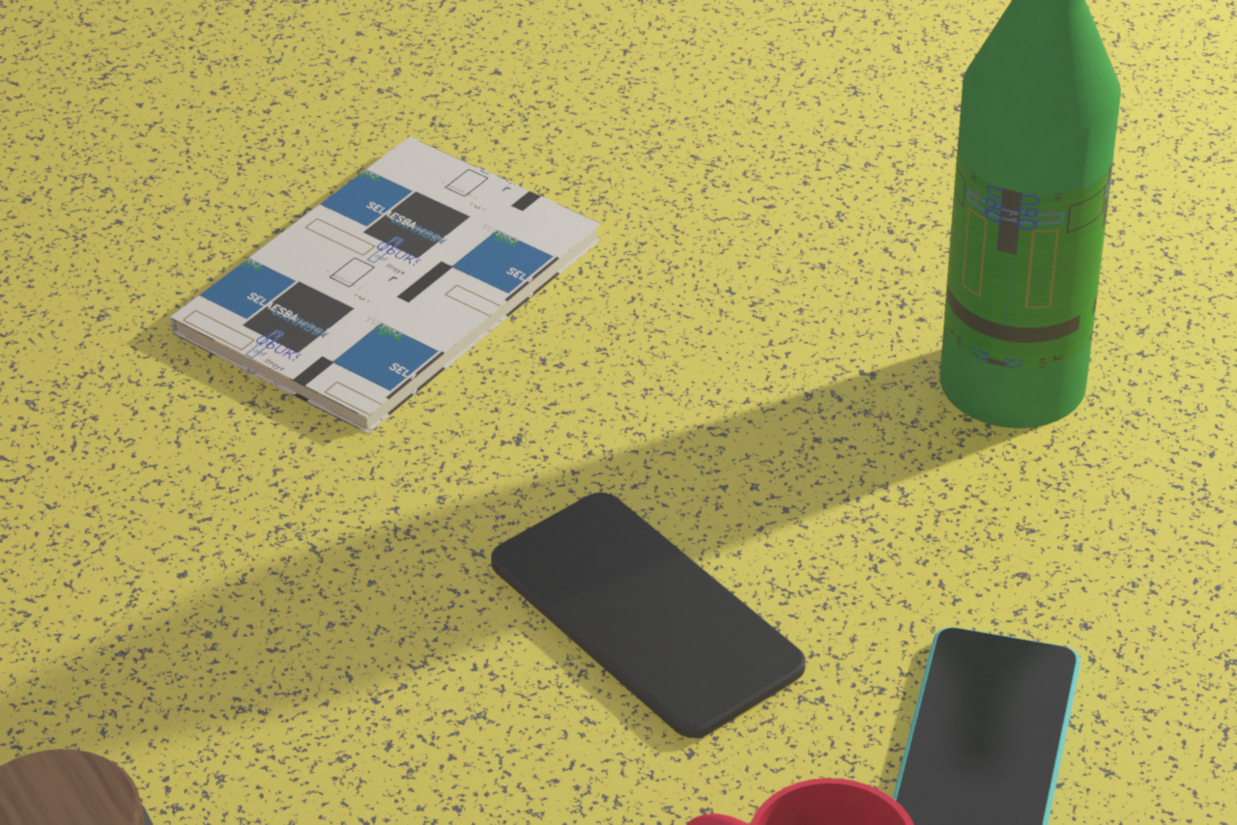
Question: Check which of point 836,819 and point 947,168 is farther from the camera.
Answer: Point 947,168

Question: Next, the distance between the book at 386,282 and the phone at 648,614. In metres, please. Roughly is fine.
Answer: 0.3 meters

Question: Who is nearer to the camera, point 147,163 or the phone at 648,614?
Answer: The phone at 648,614

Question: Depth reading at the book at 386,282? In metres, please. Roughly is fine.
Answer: 1.7 meters

